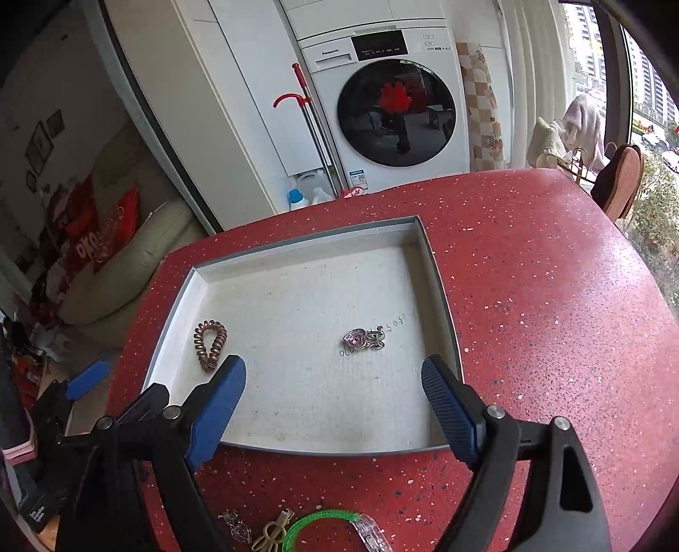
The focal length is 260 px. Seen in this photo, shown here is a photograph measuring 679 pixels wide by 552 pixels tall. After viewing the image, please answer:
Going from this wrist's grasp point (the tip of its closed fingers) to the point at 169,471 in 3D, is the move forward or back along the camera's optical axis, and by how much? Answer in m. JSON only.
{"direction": "back", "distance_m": 0.083}

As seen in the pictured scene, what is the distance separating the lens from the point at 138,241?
76.0 cm

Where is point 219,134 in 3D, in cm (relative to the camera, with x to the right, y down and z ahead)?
(-38.1, -52.4, 70.9)

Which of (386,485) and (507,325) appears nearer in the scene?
(386,485)

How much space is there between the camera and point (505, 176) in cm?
30.5

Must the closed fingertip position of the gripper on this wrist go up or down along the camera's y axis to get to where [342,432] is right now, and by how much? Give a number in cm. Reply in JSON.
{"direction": "down", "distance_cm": 6.8}

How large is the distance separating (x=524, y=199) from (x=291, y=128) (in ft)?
3.327

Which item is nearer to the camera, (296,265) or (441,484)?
(441,484)

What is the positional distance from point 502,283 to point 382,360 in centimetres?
13.4

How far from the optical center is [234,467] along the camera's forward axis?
0.566 ft

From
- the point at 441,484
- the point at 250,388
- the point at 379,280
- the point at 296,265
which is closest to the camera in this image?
the point at 441,484

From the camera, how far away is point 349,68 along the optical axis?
72.5 centimetres

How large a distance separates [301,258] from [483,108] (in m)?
1.160

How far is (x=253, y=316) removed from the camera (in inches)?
10.69

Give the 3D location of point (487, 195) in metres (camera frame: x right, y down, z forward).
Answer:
(0.209, -0.128, 0.291)

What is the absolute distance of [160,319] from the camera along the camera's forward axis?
13.24 inches

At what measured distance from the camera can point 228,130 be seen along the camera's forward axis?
0.700 metres

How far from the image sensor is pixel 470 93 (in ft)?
2.518

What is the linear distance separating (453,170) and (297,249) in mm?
1086

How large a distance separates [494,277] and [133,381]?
0.459 metres

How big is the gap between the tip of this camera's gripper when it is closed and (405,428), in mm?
84

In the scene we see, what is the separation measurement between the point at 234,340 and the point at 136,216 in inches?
49.96

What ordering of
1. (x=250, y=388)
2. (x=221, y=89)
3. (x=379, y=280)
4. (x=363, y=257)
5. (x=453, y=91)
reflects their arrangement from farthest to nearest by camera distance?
(x=453, y=91) > (x=221, y=89) > (x=363, y=257) > (x=379, y=280) > (x=250, y=388)

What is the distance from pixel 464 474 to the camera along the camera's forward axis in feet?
0.413

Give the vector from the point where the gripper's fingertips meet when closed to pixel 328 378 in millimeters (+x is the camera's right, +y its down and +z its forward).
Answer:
(-4, 35, 72)

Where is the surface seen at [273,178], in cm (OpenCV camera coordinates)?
(-24.3, -46.3, 99.3)

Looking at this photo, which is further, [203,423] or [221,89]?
[221,89]
